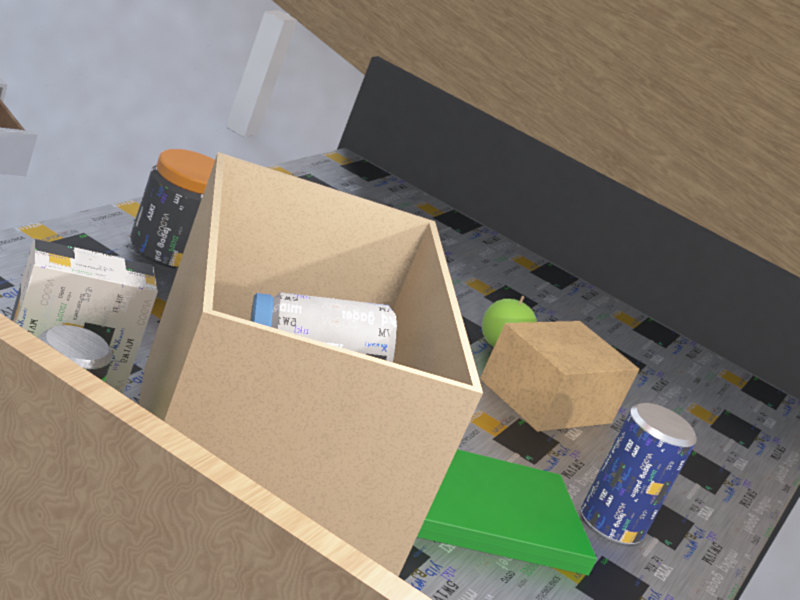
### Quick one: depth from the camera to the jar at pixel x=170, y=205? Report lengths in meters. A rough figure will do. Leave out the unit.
1.4

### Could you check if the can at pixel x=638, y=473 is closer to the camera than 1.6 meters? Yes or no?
yes

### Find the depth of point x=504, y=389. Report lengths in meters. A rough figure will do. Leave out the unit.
1.5

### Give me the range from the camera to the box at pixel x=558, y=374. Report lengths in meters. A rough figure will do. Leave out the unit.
1.4

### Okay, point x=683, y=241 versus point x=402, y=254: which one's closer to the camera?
point x=402, y=254

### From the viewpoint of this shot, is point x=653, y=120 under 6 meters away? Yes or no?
yes

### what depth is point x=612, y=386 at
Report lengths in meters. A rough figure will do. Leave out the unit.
1.5

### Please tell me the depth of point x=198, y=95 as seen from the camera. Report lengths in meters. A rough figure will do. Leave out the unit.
4.6

